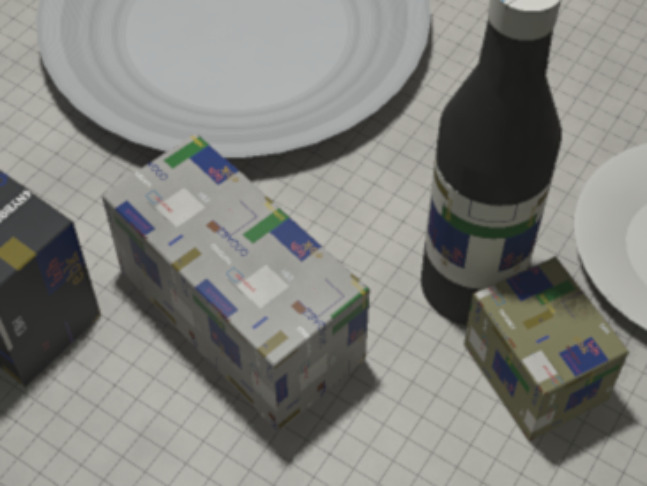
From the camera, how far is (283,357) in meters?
0.551

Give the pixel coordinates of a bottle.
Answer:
[495,149]

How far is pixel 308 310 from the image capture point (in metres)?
0.566

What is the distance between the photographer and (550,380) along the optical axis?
565 mm

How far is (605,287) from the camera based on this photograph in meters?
0.641

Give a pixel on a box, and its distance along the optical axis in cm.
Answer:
(239,280), 57.6 cm

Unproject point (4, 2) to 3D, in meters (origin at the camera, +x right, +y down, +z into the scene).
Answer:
(-0.222, -0.167, 0.793)

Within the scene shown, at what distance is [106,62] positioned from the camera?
2.456 ft

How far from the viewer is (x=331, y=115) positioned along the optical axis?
2.337ft

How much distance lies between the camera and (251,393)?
60.4 cm

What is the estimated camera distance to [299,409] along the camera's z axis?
1.998 feet

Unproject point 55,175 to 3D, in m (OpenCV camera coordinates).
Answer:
(-0.165, -0.042, 0.707)
